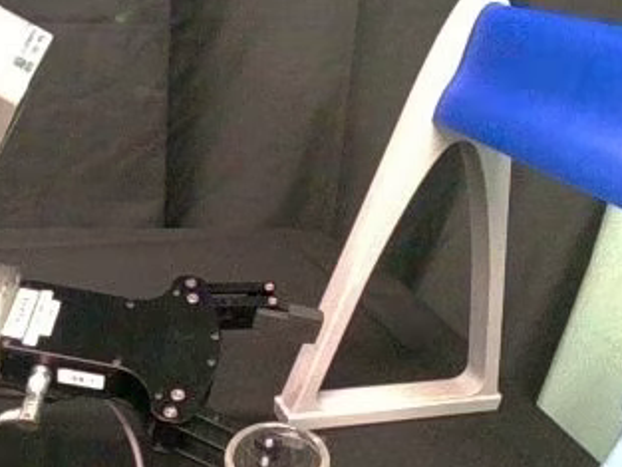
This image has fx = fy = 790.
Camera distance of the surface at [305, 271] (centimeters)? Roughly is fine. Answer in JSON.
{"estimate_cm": 78}
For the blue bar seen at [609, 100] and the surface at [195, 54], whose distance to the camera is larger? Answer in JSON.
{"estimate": "surface at [195, 54]"}
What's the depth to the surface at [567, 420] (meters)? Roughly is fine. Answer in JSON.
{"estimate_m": 0.98}
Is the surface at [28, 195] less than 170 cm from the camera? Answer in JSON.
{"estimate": true}
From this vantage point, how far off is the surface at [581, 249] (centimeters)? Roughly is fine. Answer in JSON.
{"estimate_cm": 93}
